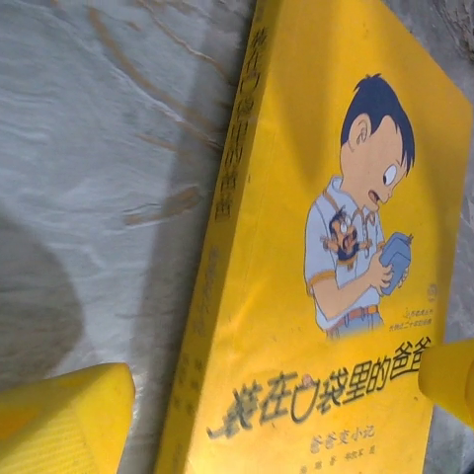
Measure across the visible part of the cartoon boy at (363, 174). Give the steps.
Real size ≈ 10.2 cm
Opposite edges: (334, 336), (381, 76)
Size in pixels = √((381 − 334)² + (336 − 76)²) = 264 px
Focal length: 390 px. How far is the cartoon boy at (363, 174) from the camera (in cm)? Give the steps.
Distance = focal length × real size / size in pixels = 390 × 10.2 / 264 = 15.1 cm
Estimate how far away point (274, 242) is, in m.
0.119
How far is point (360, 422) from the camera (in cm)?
16.2
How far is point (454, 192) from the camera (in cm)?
20.5
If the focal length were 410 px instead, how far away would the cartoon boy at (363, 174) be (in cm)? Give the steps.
Distance = focal length × real size / size in pixels = 410 × 10.2 / 264 = 15.8 cm
